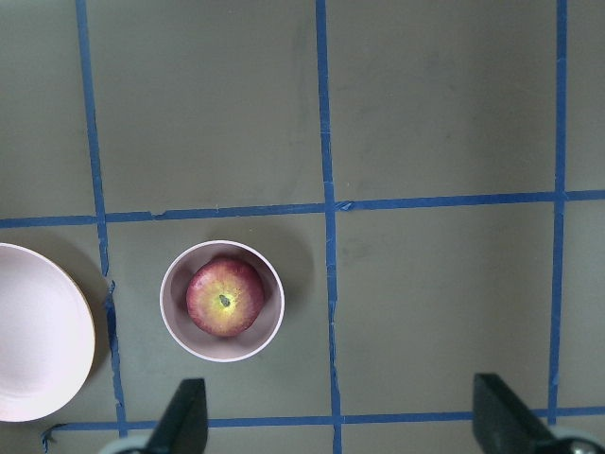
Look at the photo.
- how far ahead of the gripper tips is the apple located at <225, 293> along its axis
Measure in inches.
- 9.5 inches.
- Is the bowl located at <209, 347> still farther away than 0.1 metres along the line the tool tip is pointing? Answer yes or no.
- Yes.
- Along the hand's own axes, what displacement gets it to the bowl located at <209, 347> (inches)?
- 4.3 inches left, 3.5 inches down, 10.5 inches forward.
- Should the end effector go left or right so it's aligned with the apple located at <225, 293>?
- Left.
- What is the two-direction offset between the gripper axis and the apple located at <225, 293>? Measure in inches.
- 3.4 inches left, 1.1 inches down.
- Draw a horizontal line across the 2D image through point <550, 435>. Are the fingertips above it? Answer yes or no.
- Yes.
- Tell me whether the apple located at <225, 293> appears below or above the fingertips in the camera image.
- Above.
